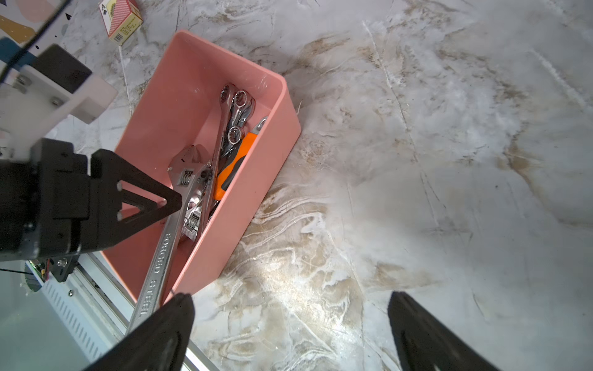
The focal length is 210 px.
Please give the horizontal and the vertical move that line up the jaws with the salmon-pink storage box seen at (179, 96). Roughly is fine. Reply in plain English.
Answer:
Correction is 14 centimetres to the left and 6 centimetres up.
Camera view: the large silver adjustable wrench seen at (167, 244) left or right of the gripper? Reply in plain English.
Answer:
Left, I think.
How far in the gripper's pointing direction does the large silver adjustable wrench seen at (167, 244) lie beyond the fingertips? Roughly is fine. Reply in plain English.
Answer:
Approx. 10 centimetres.
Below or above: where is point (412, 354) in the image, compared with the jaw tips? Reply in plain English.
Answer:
Point (412, 354) appears below the jaw tips in the image.
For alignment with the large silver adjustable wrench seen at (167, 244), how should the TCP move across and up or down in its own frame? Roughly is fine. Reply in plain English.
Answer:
To center the large silver adjustable wrench seen at (167, 244) on the tool axis, the gripper moves 13 centimetres to the left and 6 centimetres down.
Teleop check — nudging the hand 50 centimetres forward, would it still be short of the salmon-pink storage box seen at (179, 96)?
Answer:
No.
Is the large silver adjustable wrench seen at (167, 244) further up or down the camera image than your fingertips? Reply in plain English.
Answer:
The large silver adjustable wrench seen at (167, 244) is further up in the camera image.
